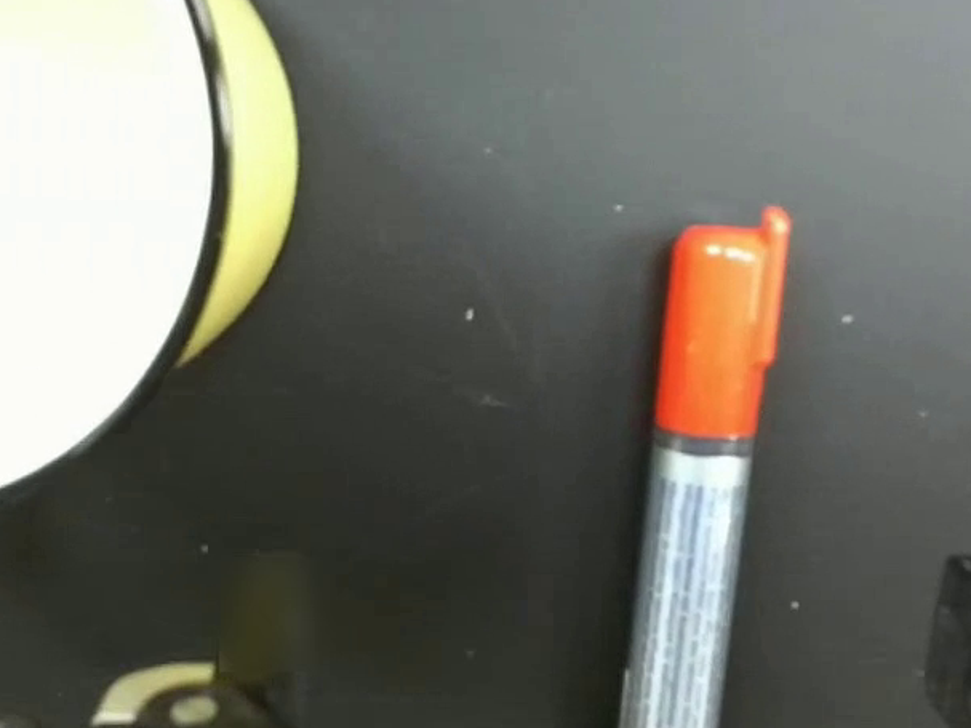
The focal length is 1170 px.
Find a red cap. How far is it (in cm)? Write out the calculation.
Pixel: (723, 312)
Endpoints: (707, 438), (733, 228)
Size in the image = √((733 - 707)² + (438 - 228)²) = 212 px
Actual size ≈ 3.7 cm
Depth = focal length · actual size / size in the image = 1170 · 3.7 / 212 = 20.4 cm
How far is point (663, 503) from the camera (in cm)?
21.7
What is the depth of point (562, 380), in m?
0.228
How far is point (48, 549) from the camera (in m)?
0.244
